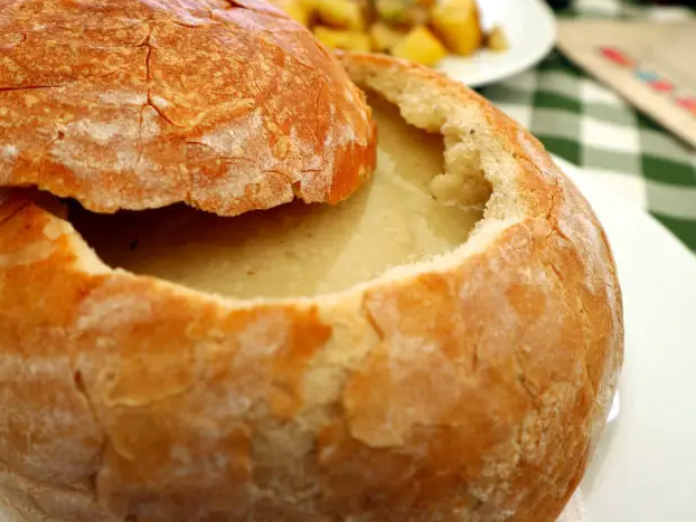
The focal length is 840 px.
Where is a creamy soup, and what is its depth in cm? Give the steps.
Pixel: (298, 229)
Opposite edges: (109, 263), (479, 208)
Size in pixels = sqrt((479 - 109)**2 + (263 - 208)**2) = 374 px
Actual size ~ 9.1 cm
Distance = focal length * actual size / size in pixels = 840 * 9.1 / 374 = 20.4 cm
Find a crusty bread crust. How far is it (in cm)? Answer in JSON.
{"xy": [116, 91], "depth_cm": 17.3}
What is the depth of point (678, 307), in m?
0.240
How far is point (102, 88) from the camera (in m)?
0.173
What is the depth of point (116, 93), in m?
0.173
